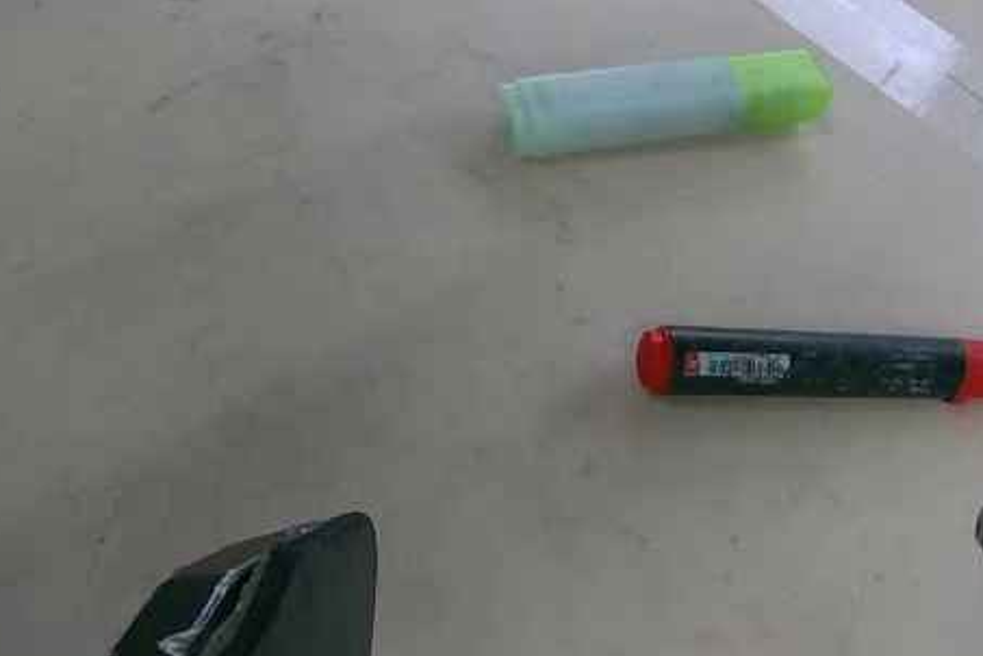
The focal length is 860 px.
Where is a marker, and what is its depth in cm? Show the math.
Location: (838, 363)
Opposite edges: (843, 398), (844, 335)
Size in pixels = sqrt((844 - 843)**2 + (398 - 335)**2) = 63 px
Real size ~ 1.5 cm
Depth = focal length * real size / size in pixels = 860 * 1.5 / 63 = 20.5 cm
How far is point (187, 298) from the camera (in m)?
0.19
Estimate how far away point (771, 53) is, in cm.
24.5
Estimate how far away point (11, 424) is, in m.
0.17
